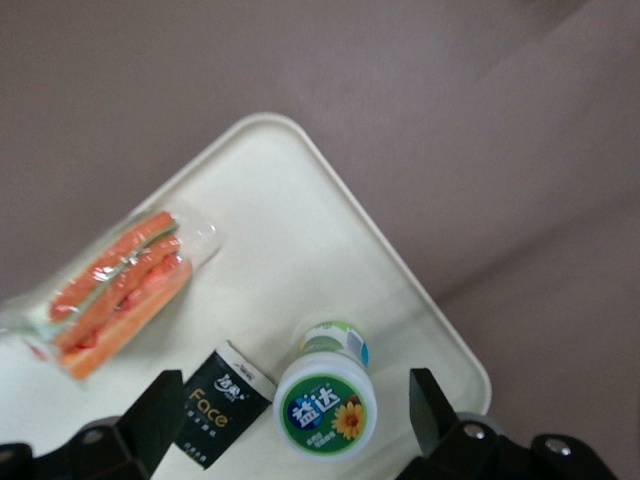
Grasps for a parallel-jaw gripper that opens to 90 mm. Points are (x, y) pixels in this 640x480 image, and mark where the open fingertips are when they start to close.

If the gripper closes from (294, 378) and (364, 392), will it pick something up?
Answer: No

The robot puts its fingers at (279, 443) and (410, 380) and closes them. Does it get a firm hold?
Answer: Yes

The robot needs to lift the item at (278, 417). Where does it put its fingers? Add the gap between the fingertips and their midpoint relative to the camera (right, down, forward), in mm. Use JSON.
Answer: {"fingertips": [[265, 373], [393, 397]], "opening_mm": 74, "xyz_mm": [3, 82, 218]}

